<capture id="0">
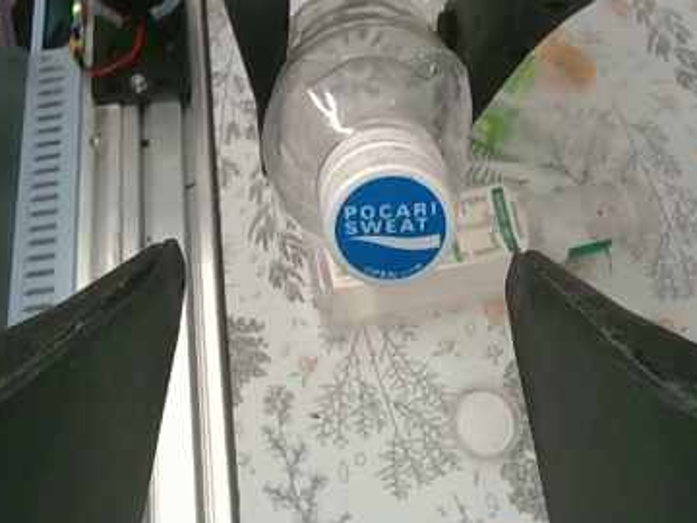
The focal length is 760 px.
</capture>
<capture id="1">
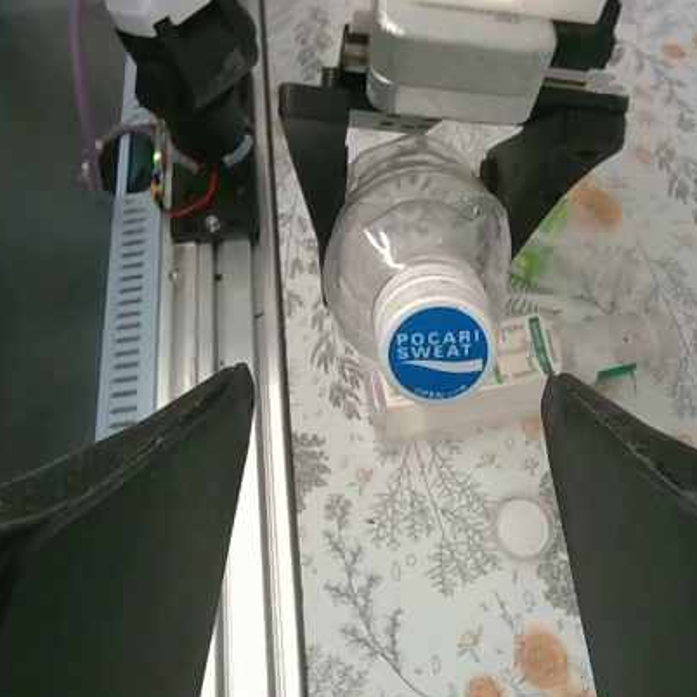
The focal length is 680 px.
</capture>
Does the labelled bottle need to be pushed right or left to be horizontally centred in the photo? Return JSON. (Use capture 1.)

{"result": "left"}

